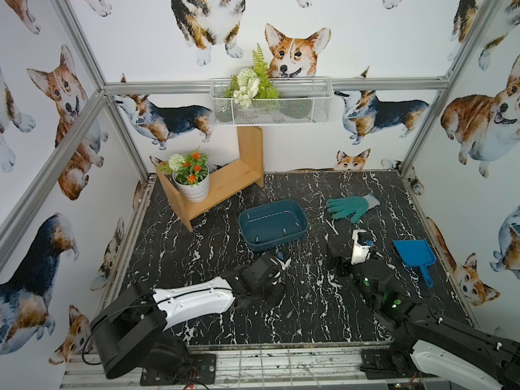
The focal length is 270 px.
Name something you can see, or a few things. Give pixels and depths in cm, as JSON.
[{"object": "teal plastic storage box", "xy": [262, 225], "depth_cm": 107.6}, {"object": "blue plastic dustpan", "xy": [418, 252], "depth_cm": 97.4}, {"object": "green work glove", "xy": [357, 206], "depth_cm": 110.4}, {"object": "white pot orange flowers", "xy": [190, 175], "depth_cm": 94.3}]
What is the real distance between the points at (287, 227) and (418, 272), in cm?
47.2
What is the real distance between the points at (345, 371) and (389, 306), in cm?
26.7
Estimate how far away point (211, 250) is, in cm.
99.6
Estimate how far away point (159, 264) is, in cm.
95.9
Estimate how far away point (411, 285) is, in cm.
90.9
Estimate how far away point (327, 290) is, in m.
0.898
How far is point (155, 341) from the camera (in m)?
0.440
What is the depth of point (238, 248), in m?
1.000
